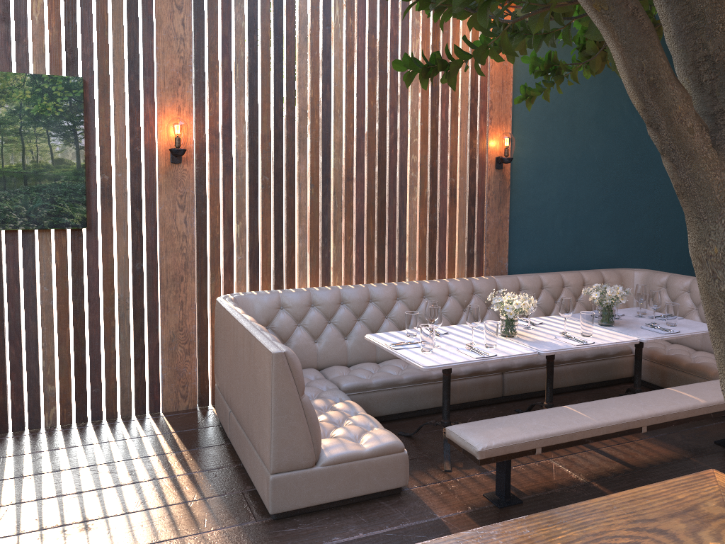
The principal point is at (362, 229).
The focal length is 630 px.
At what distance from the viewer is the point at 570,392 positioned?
16.5ft

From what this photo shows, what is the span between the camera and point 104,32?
4190 mm

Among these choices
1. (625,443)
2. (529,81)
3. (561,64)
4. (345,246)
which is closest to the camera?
(561,64)

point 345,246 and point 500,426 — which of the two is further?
point 345,246

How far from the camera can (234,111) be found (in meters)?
4.60

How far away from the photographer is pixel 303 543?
2.90 metres

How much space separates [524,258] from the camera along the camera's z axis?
577cm

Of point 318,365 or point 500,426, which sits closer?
point 500,426

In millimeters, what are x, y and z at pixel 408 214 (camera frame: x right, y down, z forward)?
(386, -123, 5214)

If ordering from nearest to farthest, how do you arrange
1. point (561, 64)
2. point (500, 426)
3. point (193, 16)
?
point (561, 64) < point (500, 426) < point (193, 16)

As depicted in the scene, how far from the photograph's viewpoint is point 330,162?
16.1 ft

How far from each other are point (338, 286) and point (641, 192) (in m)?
3.41

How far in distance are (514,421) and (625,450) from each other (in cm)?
109

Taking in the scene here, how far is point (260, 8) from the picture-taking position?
4596 mm

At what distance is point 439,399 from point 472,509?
1310 millimetres

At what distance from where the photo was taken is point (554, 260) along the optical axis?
591 cm

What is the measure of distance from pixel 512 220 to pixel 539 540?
4.66 meters

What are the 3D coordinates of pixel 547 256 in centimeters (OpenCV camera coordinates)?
(174, 25, 588)

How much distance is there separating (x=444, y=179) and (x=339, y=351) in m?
1.72

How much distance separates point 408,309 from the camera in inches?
197

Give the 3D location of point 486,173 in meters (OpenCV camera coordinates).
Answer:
(1.09, -0.49, 5.48)

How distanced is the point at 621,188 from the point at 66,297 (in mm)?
5028

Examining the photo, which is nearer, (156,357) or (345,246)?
(156,357)
